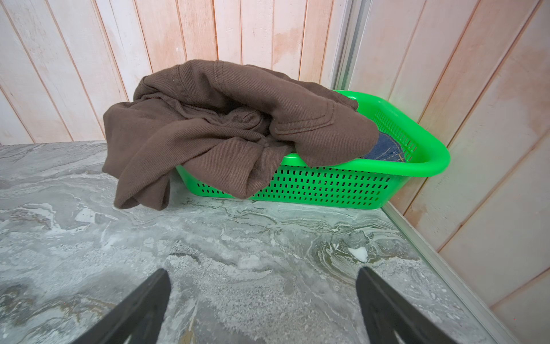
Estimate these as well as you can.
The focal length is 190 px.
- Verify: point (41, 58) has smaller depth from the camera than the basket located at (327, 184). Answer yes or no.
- No.
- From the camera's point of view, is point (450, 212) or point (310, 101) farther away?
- Point (450, 212).
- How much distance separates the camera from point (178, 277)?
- 20.3 cm.
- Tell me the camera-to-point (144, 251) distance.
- 22.5 cm.
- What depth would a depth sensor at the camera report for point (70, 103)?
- 40.9 cm.
